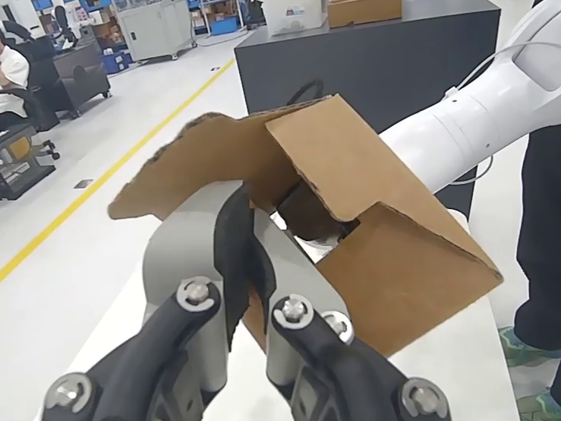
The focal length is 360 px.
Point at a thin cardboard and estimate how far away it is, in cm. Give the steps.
Pixel: (382, 6)
Endpoints: (328, 16), (402, 4)
Span in pixels = √((402 − 328)² + (16 − 4)²) = 75 px
Physical span ≈ 20.5 cm
Distance = focal length × physical span / span in pixels = 360 × 20.5 / 75 = 98.4 cm
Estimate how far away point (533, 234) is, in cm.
78.5
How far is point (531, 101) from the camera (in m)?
0.385
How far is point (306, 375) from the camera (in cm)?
8.1
